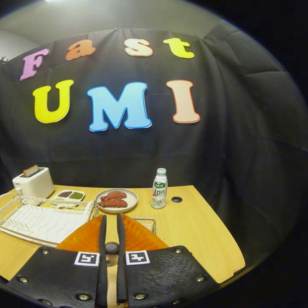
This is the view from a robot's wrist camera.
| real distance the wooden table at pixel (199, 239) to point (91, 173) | 65.4 cm. |
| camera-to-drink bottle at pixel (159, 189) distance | 51.6 cm. |
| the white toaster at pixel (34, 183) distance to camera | 42.8 cm. |
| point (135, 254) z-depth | 6.4 cm. |
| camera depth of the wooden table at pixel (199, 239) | 34.7 cm. |
